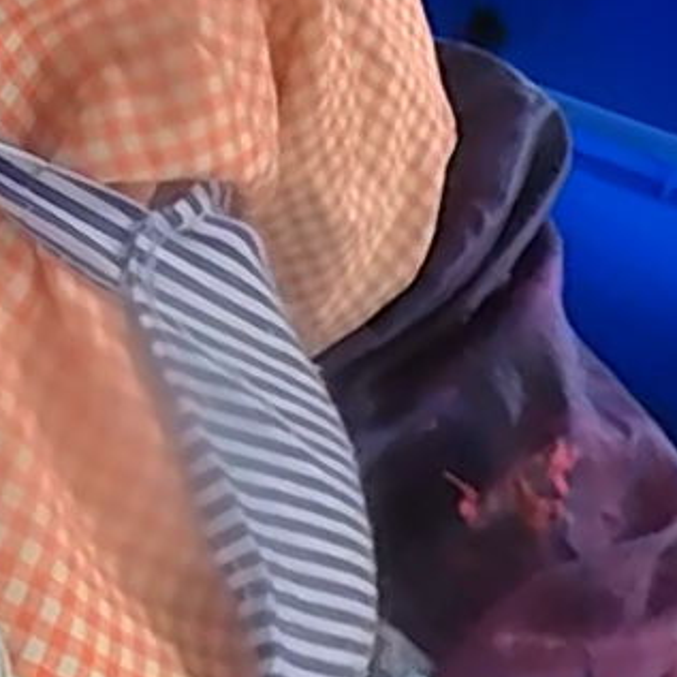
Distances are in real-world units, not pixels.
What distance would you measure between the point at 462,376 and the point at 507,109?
3.46 inches

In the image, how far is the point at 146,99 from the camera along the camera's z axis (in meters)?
0.234

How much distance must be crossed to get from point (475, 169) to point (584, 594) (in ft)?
0.416

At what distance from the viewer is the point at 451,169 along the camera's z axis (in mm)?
380

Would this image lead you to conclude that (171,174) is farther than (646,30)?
No

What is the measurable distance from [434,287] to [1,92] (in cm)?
17.3

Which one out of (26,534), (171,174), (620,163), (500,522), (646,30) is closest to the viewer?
(26,534)

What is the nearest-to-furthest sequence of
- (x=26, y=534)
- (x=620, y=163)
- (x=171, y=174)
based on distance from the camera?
(x=26, y=534) < (x=171, y=174) < (x=620, y=163)

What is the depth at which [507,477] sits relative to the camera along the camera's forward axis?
0.367m

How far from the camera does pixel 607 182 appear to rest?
0.606 meters

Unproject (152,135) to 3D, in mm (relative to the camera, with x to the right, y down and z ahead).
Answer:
(-34, -37, 232)

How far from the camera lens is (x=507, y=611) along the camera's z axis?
349 millimetres

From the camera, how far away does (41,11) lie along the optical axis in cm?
22.1

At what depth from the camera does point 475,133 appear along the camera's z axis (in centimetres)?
38.5

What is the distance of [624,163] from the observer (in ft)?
1.938

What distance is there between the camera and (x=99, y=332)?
0.231 m

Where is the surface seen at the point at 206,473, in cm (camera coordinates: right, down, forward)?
(-2.5, 2.5, 24.2)

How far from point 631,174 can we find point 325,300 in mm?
290

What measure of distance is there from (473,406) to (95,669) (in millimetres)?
173

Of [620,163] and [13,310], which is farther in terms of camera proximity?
[620,163]

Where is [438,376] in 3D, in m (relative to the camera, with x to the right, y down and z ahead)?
(0.029, 0.011, 0.367)

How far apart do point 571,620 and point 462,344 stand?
8.2cm

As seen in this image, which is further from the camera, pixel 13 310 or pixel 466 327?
pixel 466 327
